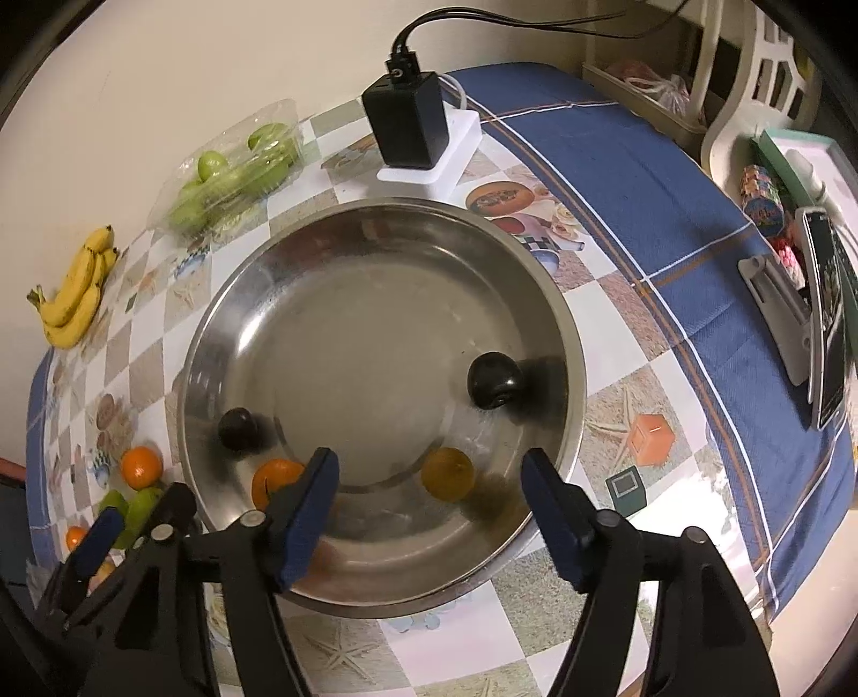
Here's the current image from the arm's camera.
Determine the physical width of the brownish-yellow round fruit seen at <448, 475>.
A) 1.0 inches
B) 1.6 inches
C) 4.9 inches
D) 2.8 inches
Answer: A
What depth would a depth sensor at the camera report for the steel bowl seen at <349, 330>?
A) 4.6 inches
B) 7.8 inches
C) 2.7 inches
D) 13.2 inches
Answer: B
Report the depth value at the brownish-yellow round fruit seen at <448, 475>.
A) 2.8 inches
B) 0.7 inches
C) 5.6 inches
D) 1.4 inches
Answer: C
